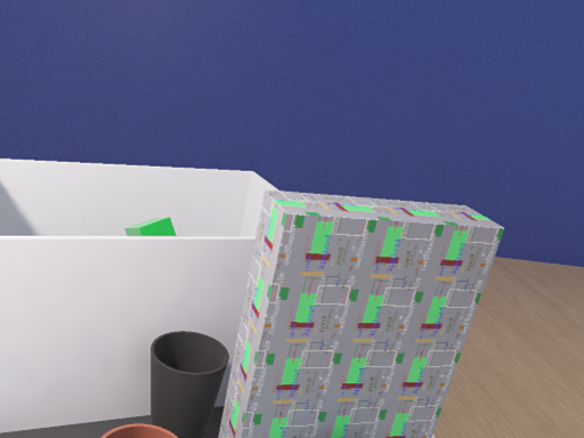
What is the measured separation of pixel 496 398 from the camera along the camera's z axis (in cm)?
253.1

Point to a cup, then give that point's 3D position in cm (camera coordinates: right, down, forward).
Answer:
(186, 391), at (-10.3, 16.9, 58.4)

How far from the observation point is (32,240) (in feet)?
1.788

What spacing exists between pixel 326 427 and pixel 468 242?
21.2 cm

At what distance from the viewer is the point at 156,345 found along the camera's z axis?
24.40 inches

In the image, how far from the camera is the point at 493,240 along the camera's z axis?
55.1 centimetres

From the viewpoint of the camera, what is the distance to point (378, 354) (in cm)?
55.6

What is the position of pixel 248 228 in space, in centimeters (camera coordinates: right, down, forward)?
(-6.7, 1.5, 92.3)

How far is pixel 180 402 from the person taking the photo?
0.589m

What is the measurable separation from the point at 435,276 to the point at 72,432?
408mm

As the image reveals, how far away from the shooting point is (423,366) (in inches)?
22.84

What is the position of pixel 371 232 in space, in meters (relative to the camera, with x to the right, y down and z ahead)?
(0.064, 0.011, 0.505)

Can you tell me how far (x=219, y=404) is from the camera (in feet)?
2.364
